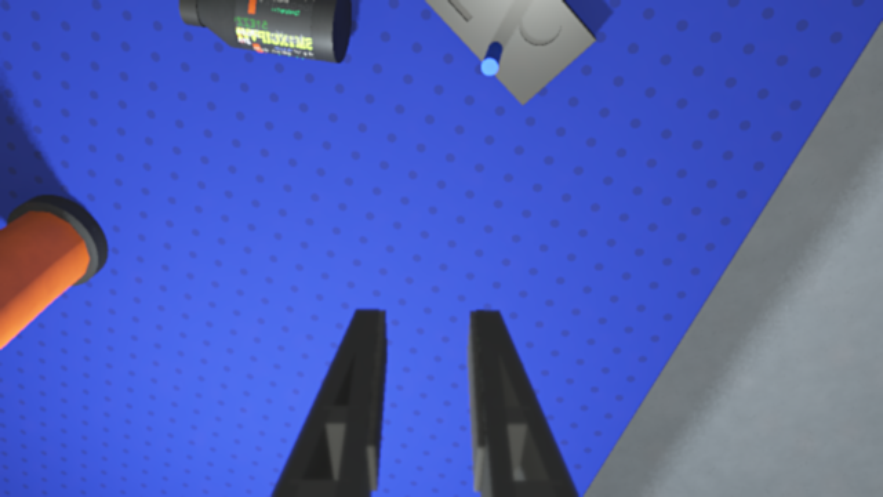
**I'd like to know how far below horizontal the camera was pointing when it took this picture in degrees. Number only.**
60

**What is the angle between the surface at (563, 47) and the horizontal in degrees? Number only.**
0

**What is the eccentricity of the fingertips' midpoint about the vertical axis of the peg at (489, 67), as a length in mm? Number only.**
25

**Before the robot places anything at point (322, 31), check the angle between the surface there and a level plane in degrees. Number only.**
0

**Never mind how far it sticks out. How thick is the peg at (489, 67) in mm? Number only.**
11

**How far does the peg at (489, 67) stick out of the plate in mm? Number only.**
56

